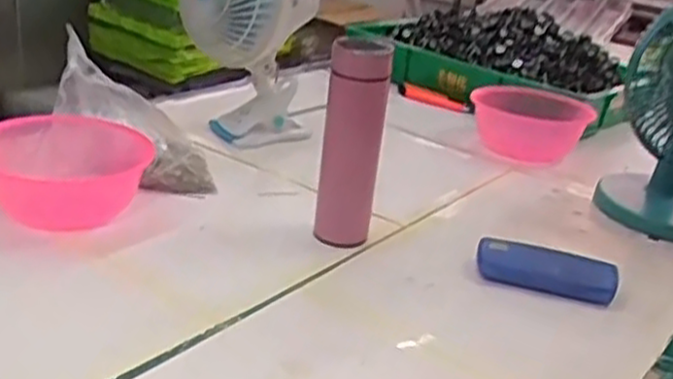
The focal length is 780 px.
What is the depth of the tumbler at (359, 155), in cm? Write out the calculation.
Endpoints: (364, 36), (336, 246)
Actual size ≈ 23.3 cm
Apparent size = sqrt((364 - 336)^2 + (246 - 36)^2) = 212 px
Distance = focal length * actual size / apparent size = 780 * 23.3 / 212 = 85.7 cm
